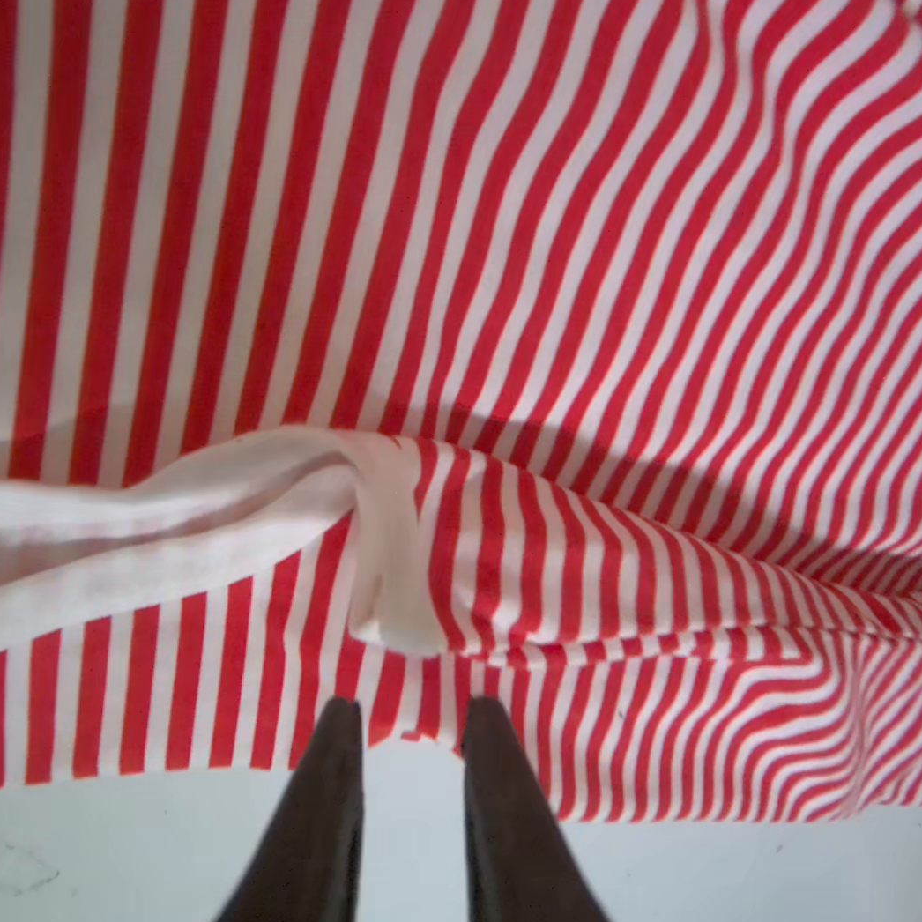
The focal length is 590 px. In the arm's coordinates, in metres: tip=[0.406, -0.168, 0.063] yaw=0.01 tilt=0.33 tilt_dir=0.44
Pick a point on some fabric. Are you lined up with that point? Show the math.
Fabric: pixel (714, 215)
Where the gripper would land: (358, 586)
Offset right in the picture ≈ 0.086 m
Offset up in the picture ≈ 0.072 m
Picture right, in the arm's axes = (cos(yaw), sin(yaw)) = (cos(0.01), sin(0.01)) = (1.000, 0.010)
Picture up, in the arm's axes = (-sin(yaw), cos(yaw)) = (-0.010, 1.000)
Move = offset right × picture right + offset up × picture up = 0.086 × (1.000, 0.010) + 0.072 × (-0.010, 1.000) = (0.085, 0.073) m
Goal = tip + move = (0.406, -0.168) + (0.085, 0.073) = (0.491, -0.095) m
Length of the move = √(0.085² + 0.073²) = 0.112 m
Lined up (within 0.02 m)? 0.112 ≥ 0.02, so no
